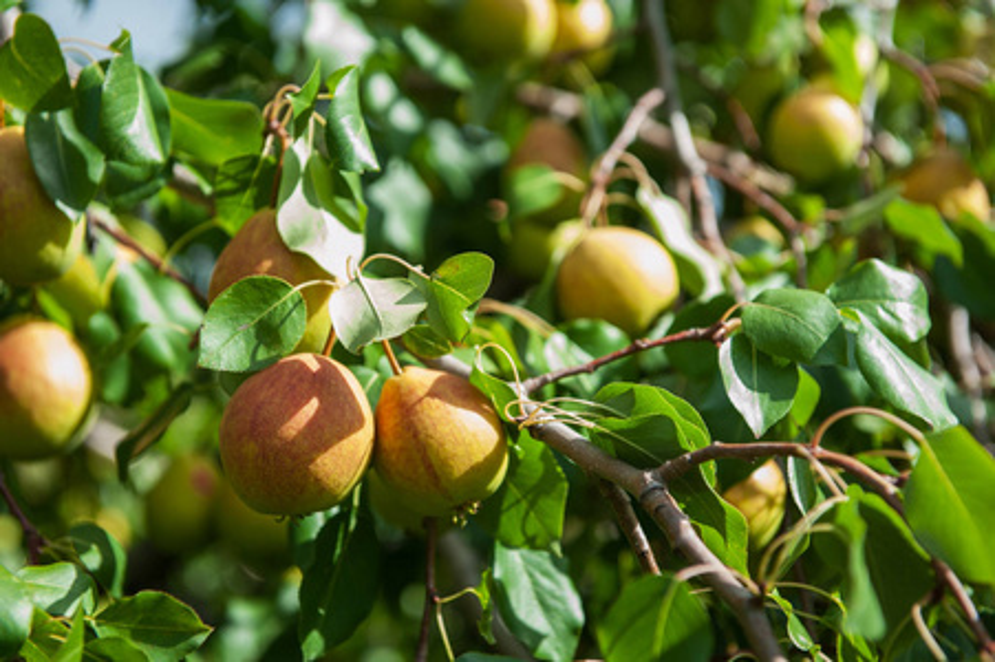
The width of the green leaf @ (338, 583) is four centimetres.
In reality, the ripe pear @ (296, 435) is seven centimetres wide.
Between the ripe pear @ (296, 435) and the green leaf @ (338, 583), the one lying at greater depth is the green leaf.
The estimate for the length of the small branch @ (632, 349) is ten centimetres.
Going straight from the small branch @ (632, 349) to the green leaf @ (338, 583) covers eighteen centimetres.
